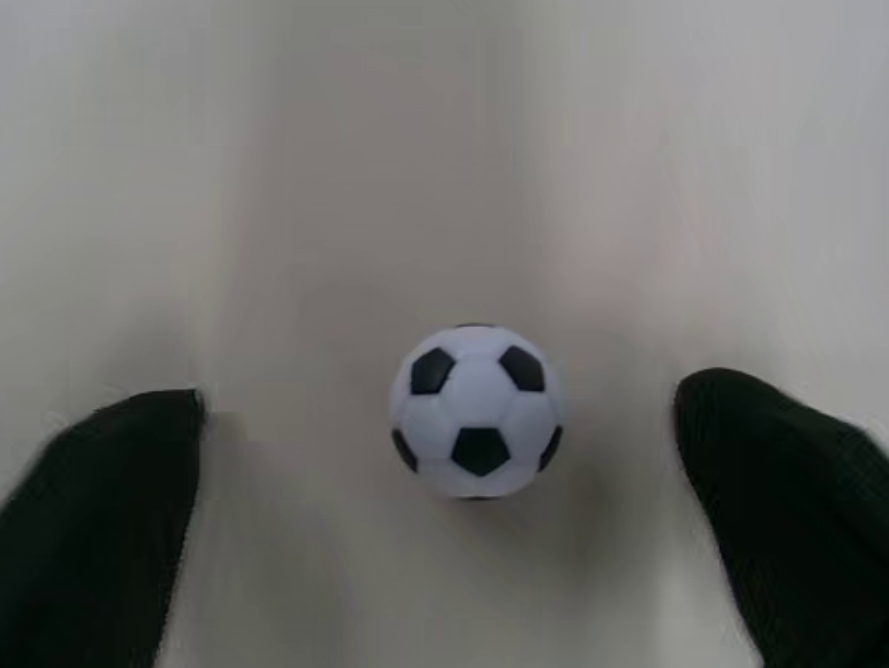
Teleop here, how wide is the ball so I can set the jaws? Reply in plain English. 2.1 cm, roughly.
